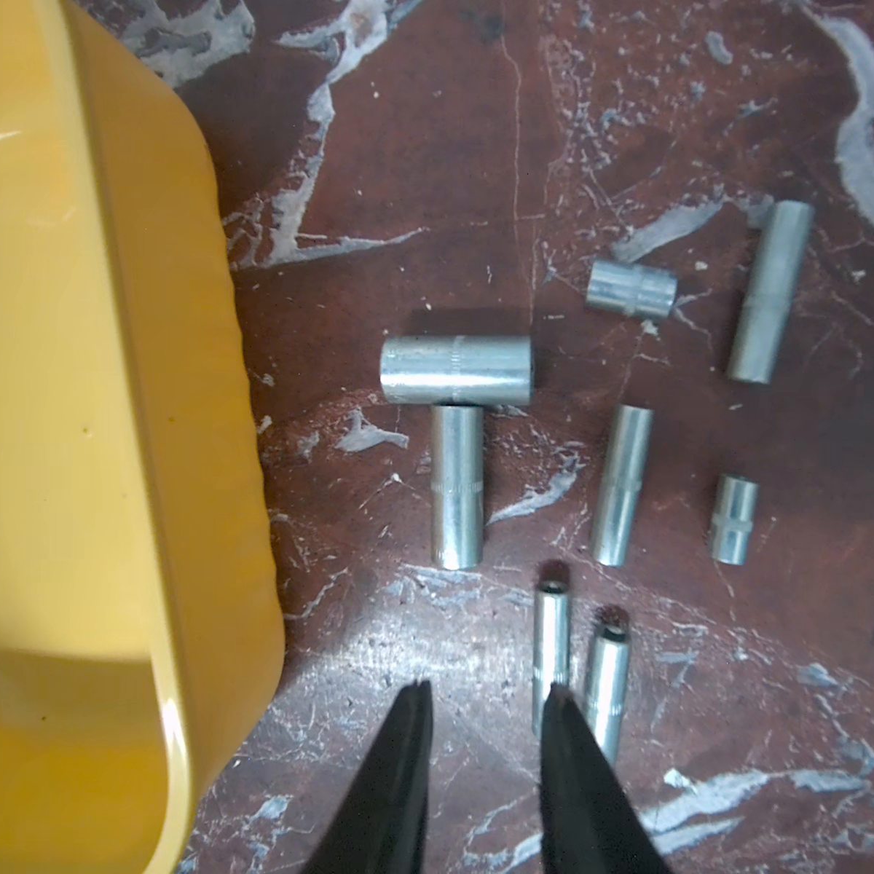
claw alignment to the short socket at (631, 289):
4.2 centimeters right and 5.8 centimeters up.
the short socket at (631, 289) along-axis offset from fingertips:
8.1 centimeters.
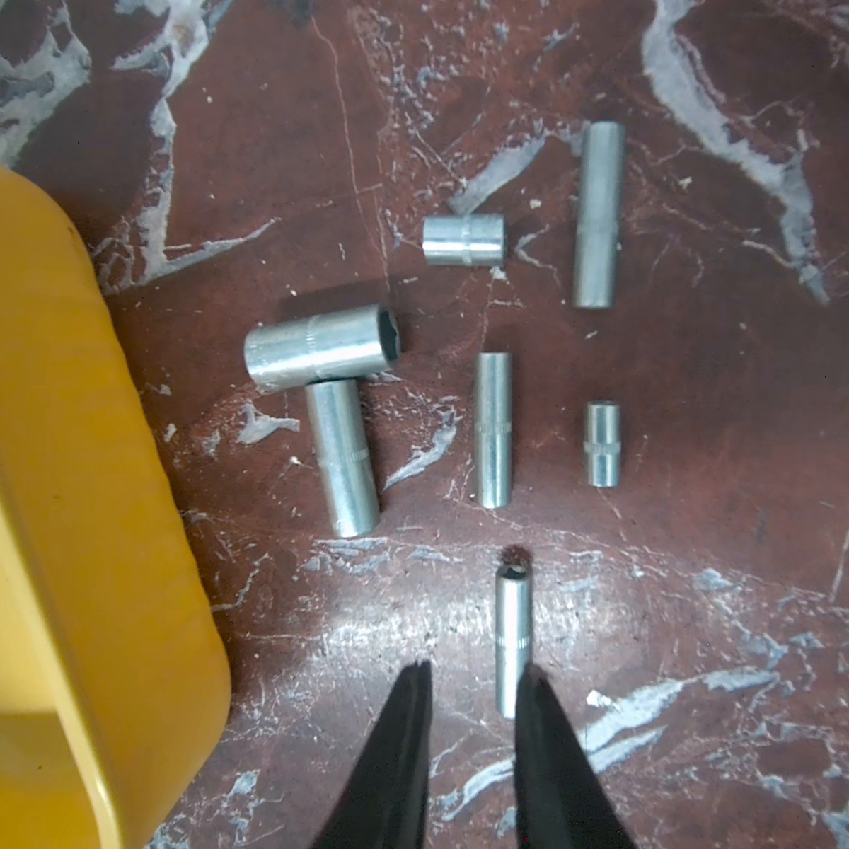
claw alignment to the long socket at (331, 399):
4.5 centimeters left and 2.4 centimeters up.
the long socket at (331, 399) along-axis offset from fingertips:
7.7 centimeters.
